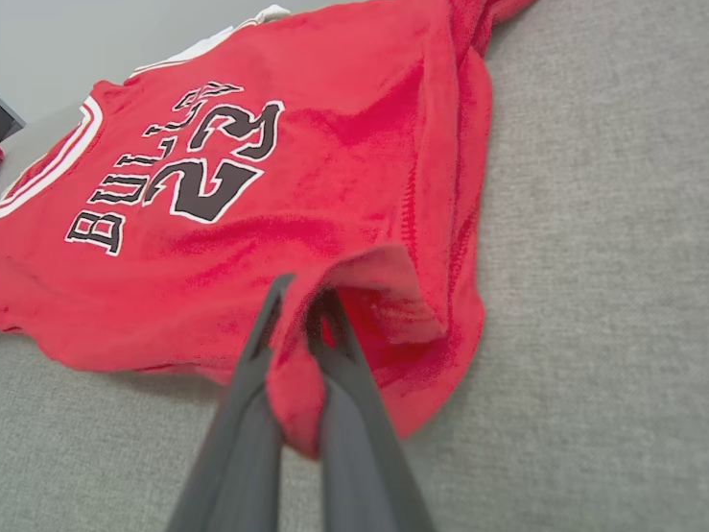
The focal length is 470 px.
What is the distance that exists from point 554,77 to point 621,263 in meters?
0.095

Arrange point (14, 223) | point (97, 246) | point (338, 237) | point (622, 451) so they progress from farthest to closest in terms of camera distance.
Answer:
point (14, 223) → point (97, 246) → point (338, 237) → point (622, 451)

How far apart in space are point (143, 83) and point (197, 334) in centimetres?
32.1

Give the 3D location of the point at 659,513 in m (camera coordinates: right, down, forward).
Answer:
(0.069, 0.056, 0.112)

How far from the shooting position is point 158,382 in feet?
0.619

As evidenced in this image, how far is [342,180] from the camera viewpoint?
0.203 meters

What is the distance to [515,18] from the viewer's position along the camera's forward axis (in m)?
0.240

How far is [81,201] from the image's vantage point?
29.7 centimetres

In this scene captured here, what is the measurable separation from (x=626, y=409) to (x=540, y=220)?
65mm

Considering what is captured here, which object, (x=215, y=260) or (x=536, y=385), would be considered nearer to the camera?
(x=536, y=385)

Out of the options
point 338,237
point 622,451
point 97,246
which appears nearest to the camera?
point 622,451

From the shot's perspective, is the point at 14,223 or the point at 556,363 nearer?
the point at 556,363

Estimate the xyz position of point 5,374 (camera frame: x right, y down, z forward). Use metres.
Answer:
(-0.191, 0.059, 0.235)

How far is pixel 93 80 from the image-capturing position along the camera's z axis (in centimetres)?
88.7

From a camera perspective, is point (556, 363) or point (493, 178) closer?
point (556, 363)

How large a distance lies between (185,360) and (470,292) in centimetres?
10.7

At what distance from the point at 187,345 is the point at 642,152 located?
17.4cm

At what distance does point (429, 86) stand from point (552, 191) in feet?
0.207

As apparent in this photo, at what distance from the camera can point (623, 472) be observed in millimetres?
118

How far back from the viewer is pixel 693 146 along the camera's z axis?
0.159m

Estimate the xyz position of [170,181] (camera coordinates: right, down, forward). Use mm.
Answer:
(-103, -47, 251)

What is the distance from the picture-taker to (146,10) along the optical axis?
28.99 inches

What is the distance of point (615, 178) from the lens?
0.162 m
